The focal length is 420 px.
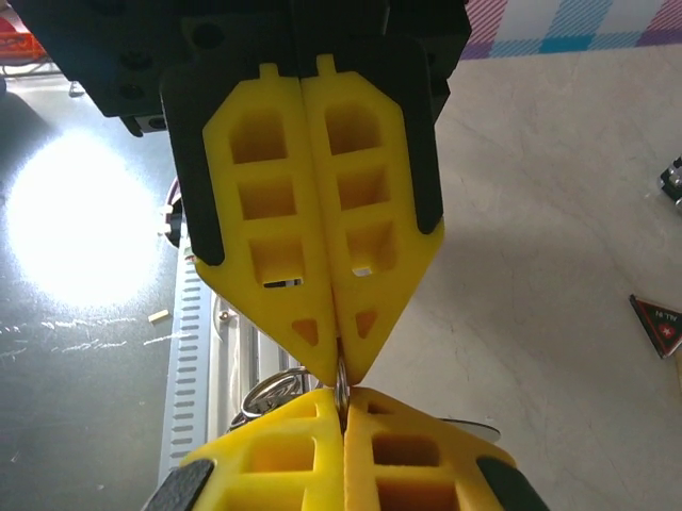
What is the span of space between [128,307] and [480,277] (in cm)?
38.0

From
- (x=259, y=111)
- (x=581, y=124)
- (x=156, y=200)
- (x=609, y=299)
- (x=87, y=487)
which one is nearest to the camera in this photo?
(x=259, y=111)

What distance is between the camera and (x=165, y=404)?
39.5 centimetres

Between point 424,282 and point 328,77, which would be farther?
point 424,282

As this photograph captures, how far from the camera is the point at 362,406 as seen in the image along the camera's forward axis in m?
0.082

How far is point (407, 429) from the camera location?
0.072 metres

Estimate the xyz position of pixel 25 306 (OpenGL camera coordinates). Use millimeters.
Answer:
(-333, -52, -443)

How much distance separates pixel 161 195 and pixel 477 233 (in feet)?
1.261

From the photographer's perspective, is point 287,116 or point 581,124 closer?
point 287,116

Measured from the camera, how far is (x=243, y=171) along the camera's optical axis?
7.9 centimetres

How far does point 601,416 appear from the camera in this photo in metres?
0.387

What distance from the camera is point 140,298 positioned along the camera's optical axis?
448 millimetres

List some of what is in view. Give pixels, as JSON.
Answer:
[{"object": "silver keyring", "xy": [269, 390]}]

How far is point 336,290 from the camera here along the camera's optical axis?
84 mm

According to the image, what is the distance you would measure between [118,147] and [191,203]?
0.560m

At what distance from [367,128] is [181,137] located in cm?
3.6

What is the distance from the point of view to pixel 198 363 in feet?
1.360

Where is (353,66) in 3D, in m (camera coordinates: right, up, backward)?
(0.003, 0.037, -0.081)
